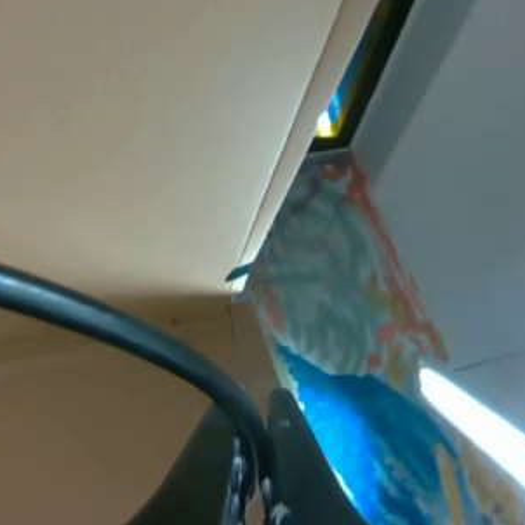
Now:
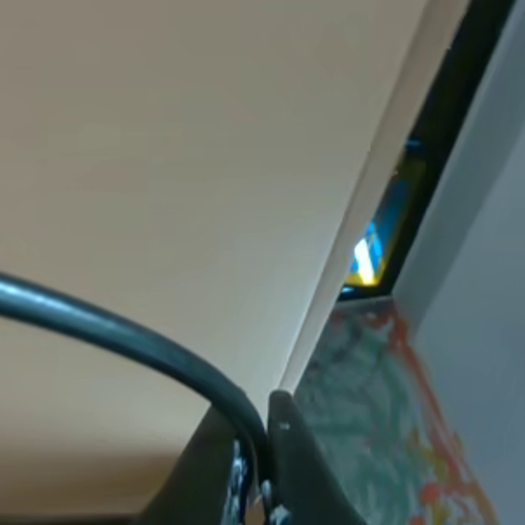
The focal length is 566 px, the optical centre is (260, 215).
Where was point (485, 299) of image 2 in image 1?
[448, 145]
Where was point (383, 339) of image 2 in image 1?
[342, 191]
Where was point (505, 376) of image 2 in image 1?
[462, 220]
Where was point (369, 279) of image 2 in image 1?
[327, 131]
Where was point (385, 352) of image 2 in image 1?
[343, 203]
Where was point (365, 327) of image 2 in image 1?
[324, 179]
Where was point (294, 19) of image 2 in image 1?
out of view
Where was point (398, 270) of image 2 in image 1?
[358, 121]
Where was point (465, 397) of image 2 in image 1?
[421, 243]
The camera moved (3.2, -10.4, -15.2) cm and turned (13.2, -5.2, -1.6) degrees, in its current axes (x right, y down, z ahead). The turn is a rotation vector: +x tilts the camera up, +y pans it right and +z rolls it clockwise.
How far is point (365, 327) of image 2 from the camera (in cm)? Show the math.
In image 1: (324, 179)
Lens distortion: small
With the camera's turn undone = (324, 179) rotated by (-13.2, 5.2, 1.6) degrees = (377, 313)
Disparity in y = 313 − 327 = -14 px
Pixels from centre = 313 − 215 = 98 px
Depth = (focal length × move down − pixels from centre × move ahead) ÷ disparity = (566 × (-10.4) − 98 × (-15.2)) ÷ (-14) = (-5886.4 − (-1489.6)) ÷ (-14) = -4396.8 ÷ (-14) = 314.1 cm
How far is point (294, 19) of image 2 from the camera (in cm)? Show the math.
In image 1: out of view, so can't triangulate
Depth by eye ≈ 39.6 cm
